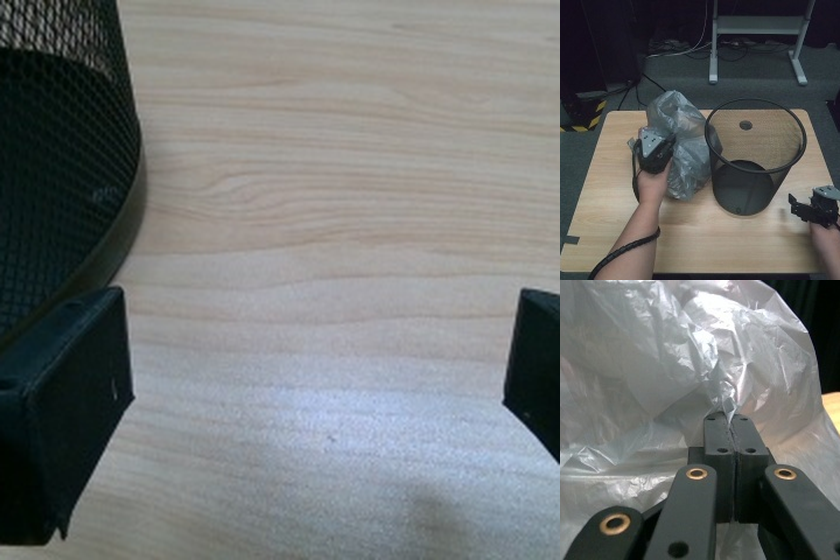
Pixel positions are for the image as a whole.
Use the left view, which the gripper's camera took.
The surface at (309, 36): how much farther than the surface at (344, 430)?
129 millimetres
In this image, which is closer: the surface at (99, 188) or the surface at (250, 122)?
the surface at (99, 188)
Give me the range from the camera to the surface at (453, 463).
125 millimetres
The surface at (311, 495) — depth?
120 millimetres
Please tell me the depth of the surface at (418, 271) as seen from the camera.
162 millimetres
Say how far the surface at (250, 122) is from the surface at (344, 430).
137 millimetres
